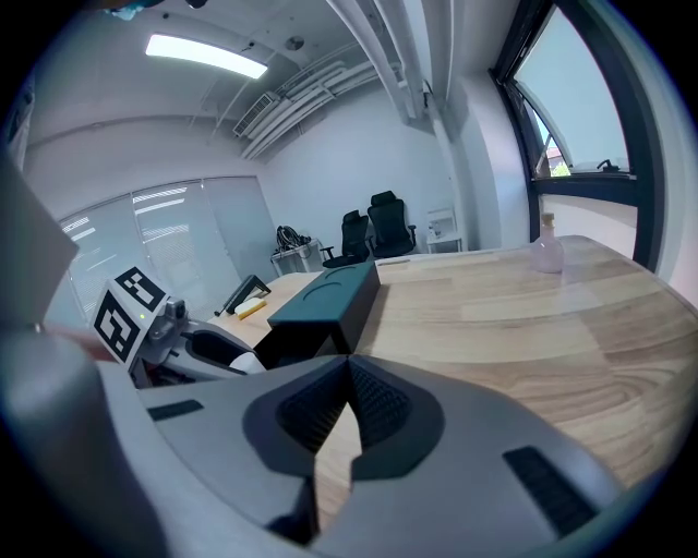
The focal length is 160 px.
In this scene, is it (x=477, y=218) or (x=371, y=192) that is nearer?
(x=477, y=218)

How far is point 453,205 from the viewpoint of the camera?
187.3 centimetres

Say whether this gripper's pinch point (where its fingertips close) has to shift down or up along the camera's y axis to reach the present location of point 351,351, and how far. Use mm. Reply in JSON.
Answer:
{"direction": "down", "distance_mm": 59}

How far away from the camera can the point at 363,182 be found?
2229mm

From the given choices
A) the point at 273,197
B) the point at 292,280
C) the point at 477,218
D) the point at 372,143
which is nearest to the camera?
the point at 292,280

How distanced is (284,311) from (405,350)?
8.47 inches

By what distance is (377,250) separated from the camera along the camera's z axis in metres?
2.085

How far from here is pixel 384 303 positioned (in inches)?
13.49

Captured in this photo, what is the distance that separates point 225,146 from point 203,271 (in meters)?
2.291

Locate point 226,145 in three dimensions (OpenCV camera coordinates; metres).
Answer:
(-2.234, -2.370, 2.101)

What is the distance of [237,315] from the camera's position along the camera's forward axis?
55.2cm

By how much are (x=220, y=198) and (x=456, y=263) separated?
10.584ft

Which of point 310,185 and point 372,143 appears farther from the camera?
point 310,185

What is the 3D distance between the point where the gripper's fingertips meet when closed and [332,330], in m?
0.116

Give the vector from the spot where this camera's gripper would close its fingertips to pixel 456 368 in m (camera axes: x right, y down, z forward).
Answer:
(0.130, 0.054, 0.048)

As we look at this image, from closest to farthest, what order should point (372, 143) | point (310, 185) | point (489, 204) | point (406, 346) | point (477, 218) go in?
point (406, 346) < point (489, 204) < point (477, 218) < point (372, 143) < point (310, 185)

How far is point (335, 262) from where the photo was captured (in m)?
2.261

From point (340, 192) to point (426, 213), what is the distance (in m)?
1.327

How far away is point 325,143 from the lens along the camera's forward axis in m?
2.186

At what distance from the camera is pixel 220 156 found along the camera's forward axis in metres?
2.059

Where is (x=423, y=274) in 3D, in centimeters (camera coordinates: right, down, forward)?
(19.6, -0.4, 41.0)

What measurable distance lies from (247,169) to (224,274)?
201.4cm

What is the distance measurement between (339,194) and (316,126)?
1.248 meters

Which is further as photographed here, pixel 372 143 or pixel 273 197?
pixel 273 197

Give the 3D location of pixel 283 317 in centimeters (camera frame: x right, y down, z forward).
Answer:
(-11.2, 7.2, 26.3)

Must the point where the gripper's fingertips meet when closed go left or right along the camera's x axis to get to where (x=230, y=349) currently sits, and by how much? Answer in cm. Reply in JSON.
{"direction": "left", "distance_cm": 15.8}

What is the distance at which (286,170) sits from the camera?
261.4 cm
